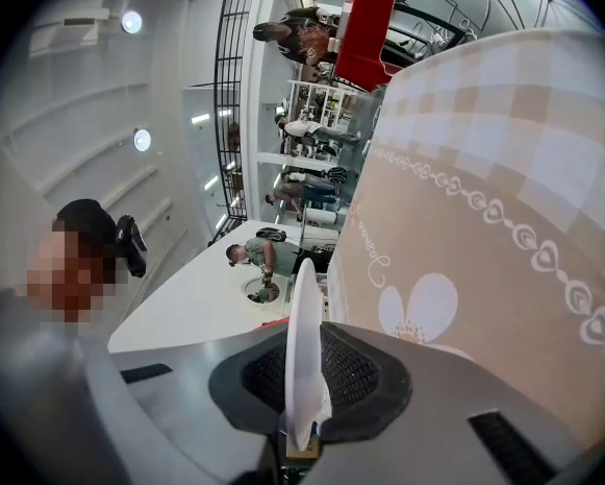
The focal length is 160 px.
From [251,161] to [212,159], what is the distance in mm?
4082

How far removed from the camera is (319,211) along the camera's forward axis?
3439 mm

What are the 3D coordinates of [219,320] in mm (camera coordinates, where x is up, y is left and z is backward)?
(-1134, 1237, -2038)

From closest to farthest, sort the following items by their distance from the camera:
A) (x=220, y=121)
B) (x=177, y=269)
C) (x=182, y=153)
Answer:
(x=220, y=121) → (x=182, y=153) → (x=177, y=269)

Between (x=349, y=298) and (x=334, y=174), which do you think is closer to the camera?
(x=349, y=298)

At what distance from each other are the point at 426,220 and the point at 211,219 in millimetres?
8908

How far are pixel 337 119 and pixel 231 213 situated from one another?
5.186 metres

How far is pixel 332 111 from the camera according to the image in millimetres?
3366

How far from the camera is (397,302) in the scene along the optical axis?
0.558 ft

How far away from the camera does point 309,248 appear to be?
2.835 metres

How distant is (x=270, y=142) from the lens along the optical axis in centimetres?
490.7

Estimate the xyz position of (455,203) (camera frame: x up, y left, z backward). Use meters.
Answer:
(0.036, -0.138, -0.104)

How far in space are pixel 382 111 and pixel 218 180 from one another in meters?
9.223

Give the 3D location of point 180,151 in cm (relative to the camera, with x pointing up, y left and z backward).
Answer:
(319.8, 435.8, -441.6)

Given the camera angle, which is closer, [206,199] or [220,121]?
[220,121]

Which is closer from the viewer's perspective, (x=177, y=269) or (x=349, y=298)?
(x=349, y=298)

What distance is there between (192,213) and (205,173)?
1945mm

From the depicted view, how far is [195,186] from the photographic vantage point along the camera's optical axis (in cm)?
544.9

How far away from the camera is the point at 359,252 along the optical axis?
0.317 metres

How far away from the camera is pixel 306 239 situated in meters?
2.771

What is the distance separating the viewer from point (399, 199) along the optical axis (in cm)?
19.7

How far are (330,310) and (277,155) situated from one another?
4.630m

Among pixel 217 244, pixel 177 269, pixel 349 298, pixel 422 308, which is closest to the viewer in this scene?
pixel 422 308
